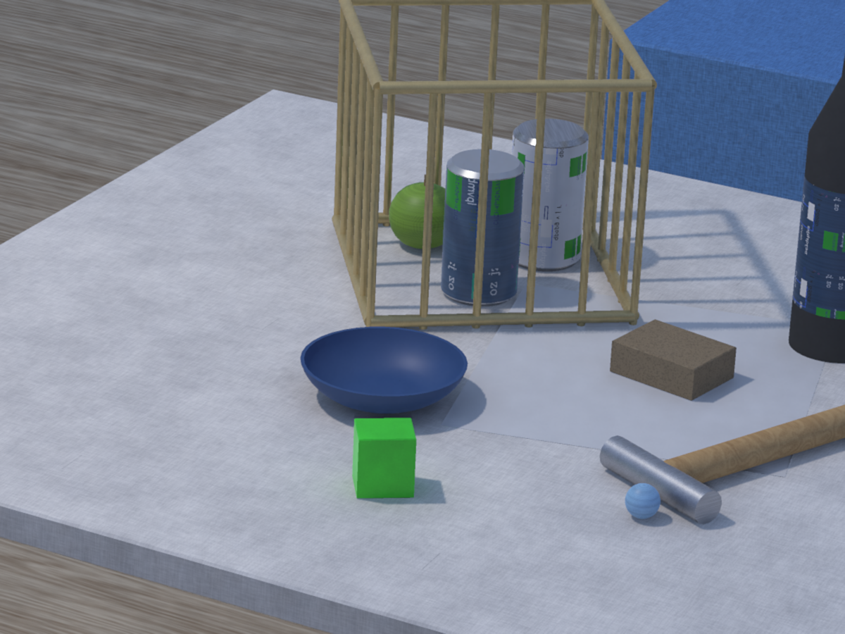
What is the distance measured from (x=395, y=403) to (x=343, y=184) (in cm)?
37.9

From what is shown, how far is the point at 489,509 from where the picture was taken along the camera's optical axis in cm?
229.2

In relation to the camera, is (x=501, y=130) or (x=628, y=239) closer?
(x=628, y=239)

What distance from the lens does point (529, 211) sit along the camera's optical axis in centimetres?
269.2

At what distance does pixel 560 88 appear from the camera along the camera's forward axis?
251.6cm

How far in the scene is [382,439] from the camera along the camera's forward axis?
228.1cm

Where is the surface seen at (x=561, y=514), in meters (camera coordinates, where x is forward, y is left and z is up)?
(2.289, -0.103, -0.147)

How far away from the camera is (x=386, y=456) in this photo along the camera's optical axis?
2287 millimetres

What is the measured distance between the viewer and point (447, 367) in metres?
2.48

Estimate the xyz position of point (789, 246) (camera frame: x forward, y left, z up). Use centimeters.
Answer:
(279.4, -33.3, 6.4)

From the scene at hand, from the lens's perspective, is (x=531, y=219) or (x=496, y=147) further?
(x=496, y=147)

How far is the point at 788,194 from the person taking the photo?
4.24 meters

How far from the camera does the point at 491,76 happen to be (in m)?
2.75

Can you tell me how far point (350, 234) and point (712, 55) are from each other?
5.328 ft

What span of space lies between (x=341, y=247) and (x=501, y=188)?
0.640 ft

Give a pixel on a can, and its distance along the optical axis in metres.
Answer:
[554, 191], 2.680 metres

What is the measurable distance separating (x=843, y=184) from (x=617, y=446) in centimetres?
32.2

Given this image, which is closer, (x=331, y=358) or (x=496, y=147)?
(x=331, y=358)
